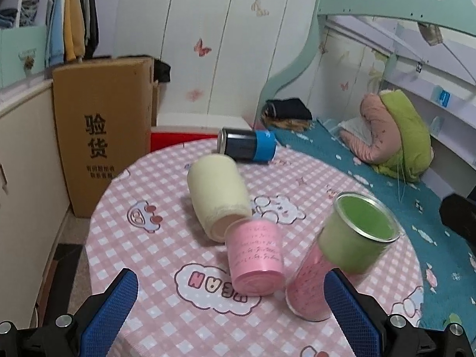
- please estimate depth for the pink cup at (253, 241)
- Its depth is about 24.6 centimetres.
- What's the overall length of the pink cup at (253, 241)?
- It comes to about 8.4 centimetres.
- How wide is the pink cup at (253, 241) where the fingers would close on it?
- 5.6 centimetres wide.
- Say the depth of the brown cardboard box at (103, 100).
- 85.1 centimetres, roughly.
